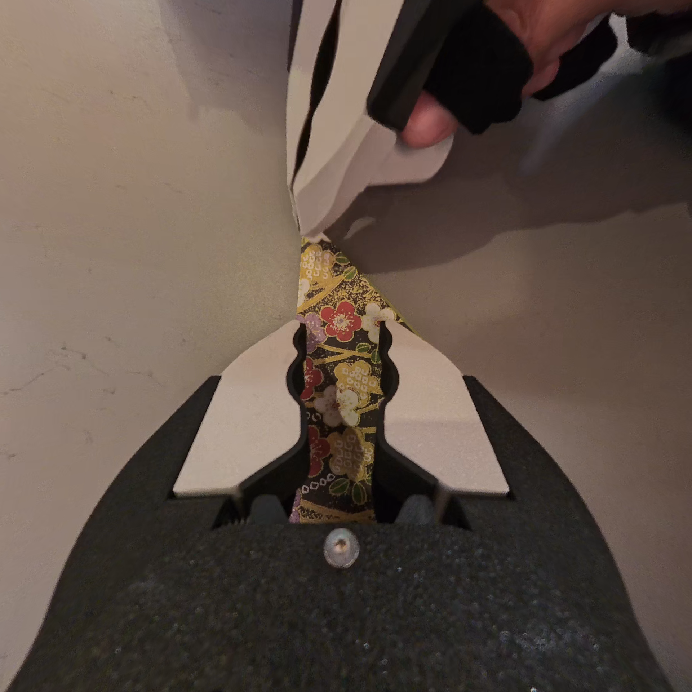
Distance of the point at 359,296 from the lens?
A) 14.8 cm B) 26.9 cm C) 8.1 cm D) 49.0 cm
A
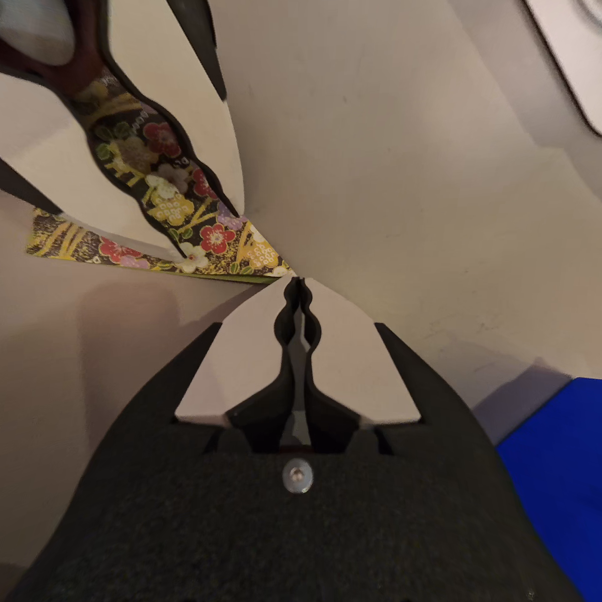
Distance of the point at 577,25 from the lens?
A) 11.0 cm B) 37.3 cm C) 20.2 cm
C
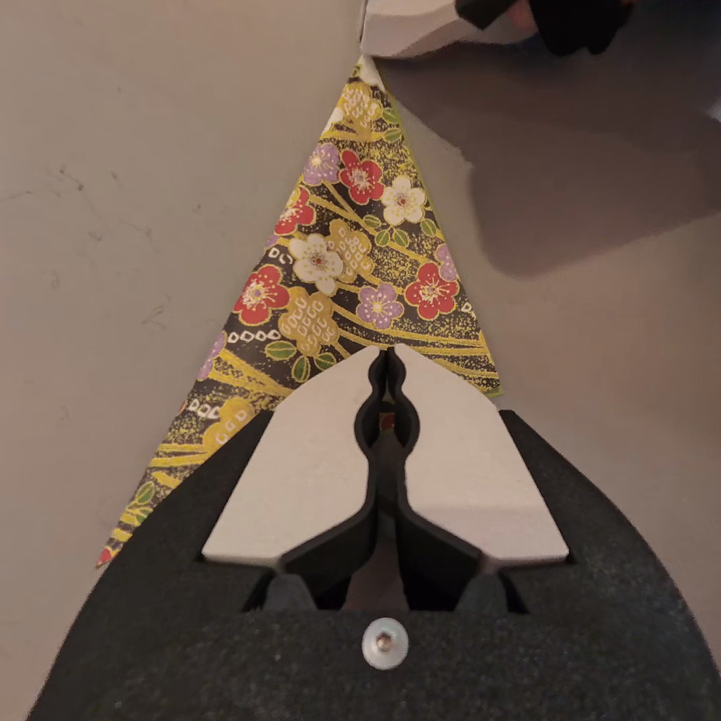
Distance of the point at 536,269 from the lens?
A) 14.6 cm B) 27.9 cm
A
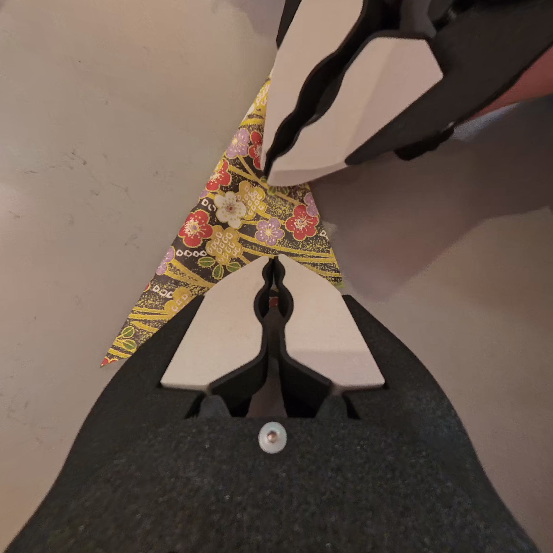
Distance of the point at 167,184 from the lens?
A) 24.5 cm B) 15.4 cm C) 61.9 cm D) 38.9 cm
B
